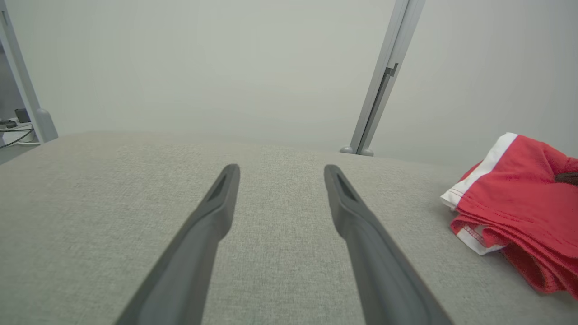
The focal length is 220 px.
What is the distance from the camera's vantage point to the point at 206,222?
7.1cm

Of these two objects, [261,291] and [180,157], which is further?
[180,157]

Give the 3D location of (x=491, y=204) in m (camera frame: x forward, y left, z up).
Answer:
(0.224, -0.214, -0.051)

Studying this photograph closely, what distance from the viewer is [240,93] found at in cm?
62.2

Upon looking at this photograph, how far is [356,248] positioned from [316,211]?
0.586 feet

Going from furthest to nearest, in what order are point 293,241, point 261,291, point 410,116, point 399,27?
1. point 410,116
2. point 399,27
3. point 293,241
4. point 261,291

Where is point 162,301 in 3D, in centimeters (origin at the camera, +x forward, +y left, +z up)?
(5.1, 2.9, -3.4)

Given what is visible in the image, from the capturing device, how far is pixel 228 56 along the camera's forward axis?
57.4 centimetres

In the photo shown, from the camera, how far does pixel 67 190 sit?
23.3 centimetres

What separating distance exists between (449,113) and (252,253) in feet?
2.344

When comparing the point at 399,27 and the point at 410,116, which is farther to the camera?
the point at 410,116

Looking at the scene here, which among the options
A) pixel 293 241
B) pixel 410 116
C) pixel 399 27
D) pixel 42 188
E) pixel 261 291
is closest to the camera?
pixel 261 291

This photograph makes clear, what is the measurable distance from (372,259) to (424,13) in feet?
2.187

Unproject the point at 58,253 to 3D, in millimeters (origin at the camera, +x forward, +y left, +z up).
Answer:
(171, 188, -80)

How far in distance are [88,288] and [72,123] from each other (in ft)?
2.564

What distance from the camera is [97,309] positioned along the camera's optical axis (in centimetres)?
14.2

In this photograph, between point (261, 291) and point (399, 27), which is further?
point (399, 27)

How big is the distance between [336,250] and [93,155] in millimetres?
341

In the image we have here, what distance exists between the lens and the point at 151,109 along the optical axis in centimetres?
65.0

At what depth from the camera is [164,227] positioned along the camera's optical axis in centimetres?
20.5

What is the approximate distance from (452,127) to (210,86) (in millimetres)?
731

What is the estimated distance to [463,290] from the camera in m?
0.185

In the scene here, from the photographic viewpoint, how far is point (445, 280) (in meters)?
0.190
